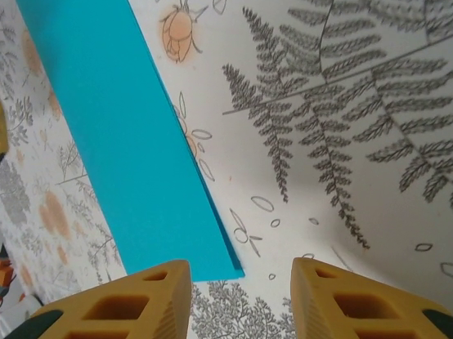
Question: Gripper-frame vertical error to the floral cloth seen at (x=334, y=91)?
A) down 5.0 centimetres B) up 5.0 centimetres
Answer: B) up 5.0 centimetres

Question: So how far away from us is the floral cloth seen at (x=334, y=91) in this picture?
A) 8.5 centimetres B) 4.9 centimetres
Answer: A) 8.5 centimetres

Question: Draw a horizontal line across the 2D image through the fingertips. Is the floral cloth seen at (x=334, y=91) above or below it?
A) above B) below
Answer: A) above

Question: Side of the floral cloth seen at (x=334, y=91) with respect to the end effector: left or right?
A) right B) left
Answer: A) right

